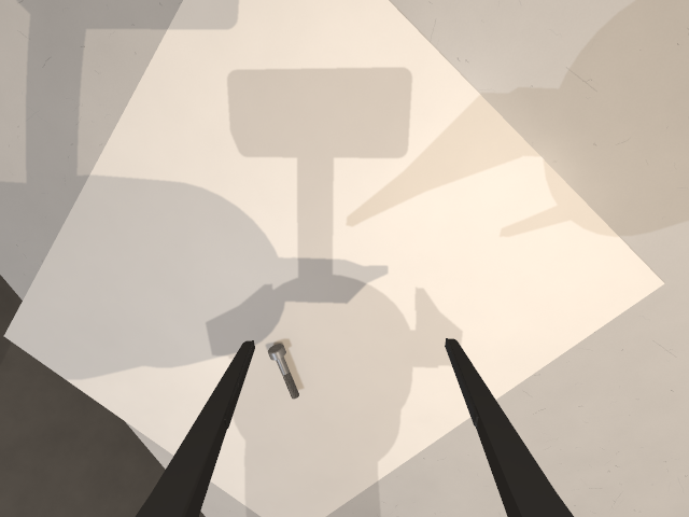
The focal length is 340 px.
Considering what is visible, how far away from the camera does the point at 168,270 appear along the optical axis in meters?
0.23

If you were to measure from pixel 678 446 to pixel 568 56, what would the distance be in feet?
0.84

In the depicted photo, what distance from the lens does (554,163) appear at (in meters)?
0.18

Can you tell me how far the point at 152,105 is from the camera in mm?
195

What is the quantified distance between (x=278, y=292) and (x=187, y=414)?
0.14 meters

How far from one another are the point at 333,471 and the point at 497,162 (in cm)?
25.4

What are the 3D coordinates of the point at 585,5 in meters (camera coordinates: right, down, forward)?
(0.110, -0.115, 0.157)

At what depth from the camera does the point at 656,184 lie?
0.584 ft

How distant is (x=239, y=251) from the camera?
0.719ft

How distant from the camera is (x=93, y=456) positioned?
1.856ft

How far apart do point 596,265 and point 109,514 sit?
29.51 inches

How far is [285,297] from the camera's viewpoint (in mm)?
226

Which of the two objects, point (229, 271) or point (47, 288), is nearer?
point (229, 271)

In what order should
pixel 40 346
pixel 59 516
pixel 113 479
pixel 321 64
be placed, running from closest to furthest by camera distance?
1. pixel 321 64
2. pixel 40 346
3. pixel 59 516
4. pixel 113 479

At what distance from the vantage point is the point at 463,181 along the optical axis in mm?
188

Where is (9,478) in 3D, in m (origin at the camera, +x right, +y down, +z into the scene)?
(-0.454, 0.298, 0.467)

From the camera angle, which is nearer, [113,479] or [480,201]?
[480,201]
